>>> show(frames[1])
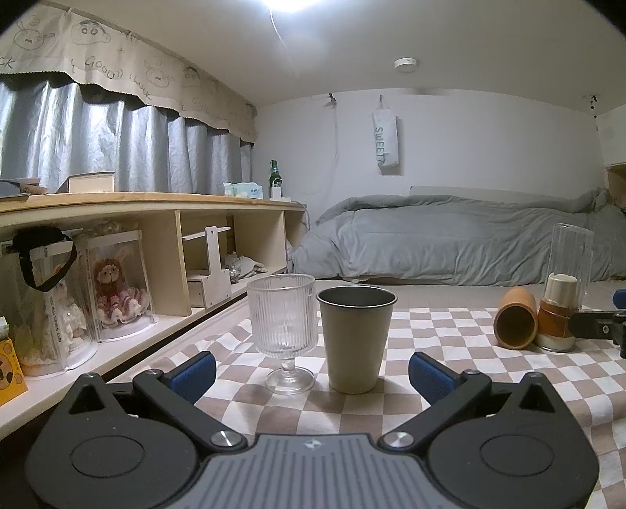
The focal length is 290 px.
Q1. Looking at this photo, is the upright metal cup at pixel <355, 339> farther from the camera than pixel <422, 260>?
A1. No.

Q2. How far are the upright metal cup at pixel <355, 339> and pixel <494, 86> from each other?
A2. 165.7 cm.

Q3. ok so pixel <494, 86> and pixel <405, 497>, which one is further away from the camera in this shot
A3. Pixel <494, 86>.

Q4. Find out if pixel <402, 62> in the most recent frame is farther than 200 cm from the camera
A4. No.

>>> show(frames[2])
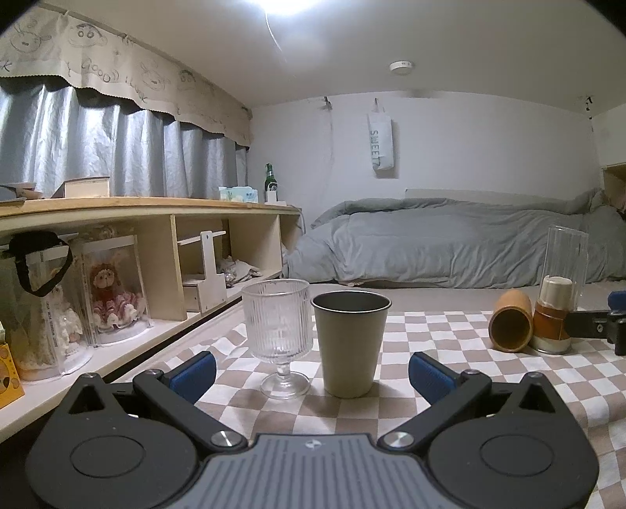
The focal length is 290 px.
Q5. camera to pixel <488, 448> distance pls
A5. 4.9 cm.

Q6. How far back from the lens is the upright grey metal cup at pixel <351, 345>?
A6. 28.2 cm.

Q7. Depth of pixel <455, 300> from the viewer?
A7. 88.9 cm.

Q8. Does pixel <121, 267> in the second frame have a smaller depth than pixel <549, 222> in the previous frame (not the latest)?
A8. Yes.

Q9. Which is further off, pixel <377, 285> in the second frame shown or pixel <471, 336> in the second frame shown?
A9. Pixel <377, 285> in the second frame shown.

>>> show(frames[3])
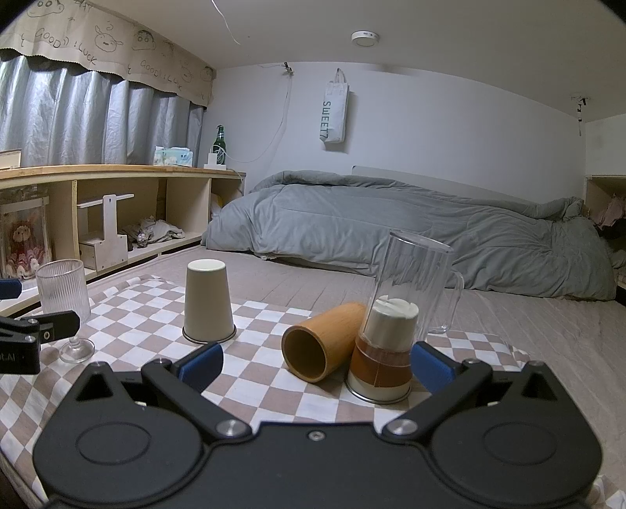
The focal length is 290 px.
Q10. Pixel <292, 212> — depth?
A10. 110.3 cm.

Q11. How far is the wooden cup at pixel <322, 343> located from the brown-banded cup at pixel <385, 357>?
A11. 6.9 cm.

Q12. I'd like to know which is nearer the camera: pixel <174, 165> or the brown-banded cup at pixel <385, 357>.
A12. The brown-banded cup at pixel <385, 357>.

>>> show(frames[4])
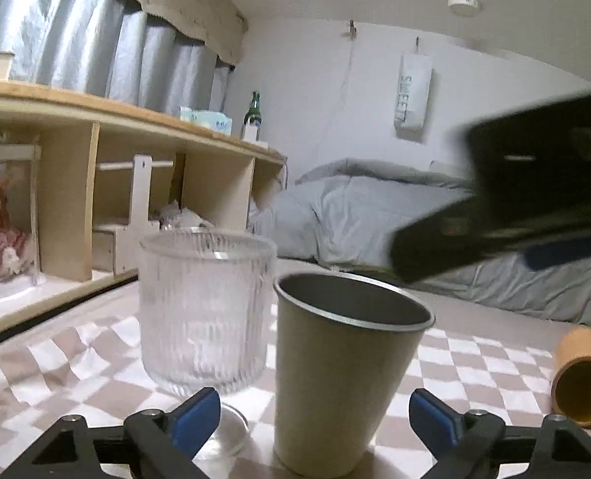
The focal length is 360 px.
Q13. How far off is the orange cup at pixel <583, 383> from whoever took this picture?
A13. 26.0 cm.

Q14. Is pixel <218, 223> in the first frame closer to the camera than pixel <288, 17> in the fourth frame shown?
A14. Yes.

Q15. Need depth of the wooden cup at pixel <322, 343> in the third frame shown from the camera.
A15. 30.4 cm.

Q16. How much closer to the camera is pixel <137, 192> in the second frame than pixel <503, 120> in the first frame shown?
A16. 33.7 cm.

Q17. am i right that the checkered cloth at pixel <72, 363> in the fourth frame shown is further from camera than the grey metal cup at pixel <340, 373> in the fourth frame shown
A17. Yes.

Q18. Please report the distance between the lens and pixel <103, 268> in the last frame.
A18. 57.1 cm.

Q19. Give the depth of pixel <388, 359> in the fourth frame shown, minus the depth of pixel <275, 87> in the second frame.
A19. -110.6 cm.

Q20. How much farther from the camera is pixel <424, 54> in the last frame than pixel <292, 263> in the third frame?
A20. 19.3 cm.

